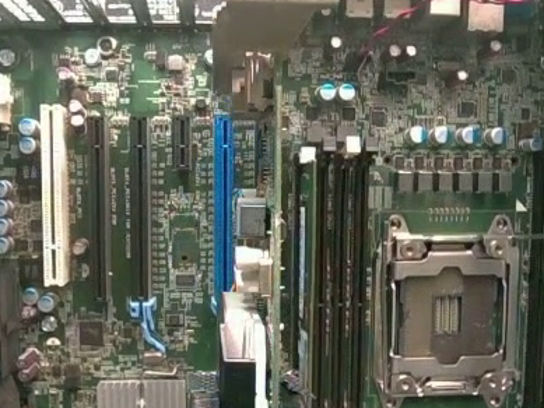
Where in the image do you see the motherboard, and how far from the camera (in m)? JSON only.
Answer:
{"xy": [165, 242], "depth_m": 0.272}

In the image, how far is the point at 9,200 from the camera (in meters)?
0.258

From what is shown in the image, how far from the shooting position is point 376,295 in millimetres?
285

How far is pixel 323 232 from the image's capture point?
0.279 m

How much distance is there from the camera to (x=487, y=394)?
0.967 feet

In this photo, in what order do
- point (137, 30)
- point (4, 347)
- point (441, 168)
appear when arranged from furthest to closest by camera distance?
1. point (441, 168)
2. point (137, 30)
3. point (4, 347)

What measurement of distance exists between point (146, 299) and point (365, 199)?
4.70 inches

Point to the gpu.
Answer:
(239, 389)

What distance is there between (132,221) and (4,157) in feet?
0.228

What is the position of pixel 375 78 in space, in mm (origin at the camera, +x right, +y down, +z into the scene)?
(51, -62, 281)

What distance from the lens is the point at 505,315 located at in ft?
0.966

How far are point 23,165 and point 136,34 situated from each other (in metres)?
0.085

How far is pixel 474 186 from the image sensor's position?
28.7 centimetres

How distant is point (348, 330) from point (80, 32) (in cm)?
19.9

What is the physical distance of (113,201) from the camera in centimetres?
26.6

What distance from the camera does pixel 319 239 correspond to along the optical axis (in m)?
0.279

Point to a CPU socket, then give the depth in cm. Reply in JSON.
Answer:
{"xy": [452, 319], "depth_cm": 29.2}

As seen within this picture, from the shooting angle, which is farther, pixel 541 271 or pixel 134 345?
pixel 541 271

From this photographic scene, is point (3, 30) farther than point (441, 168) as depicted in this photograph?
No

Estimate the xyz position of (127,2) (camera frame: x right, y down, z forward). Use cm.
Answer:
(-6.1, -8.5, 22.9)
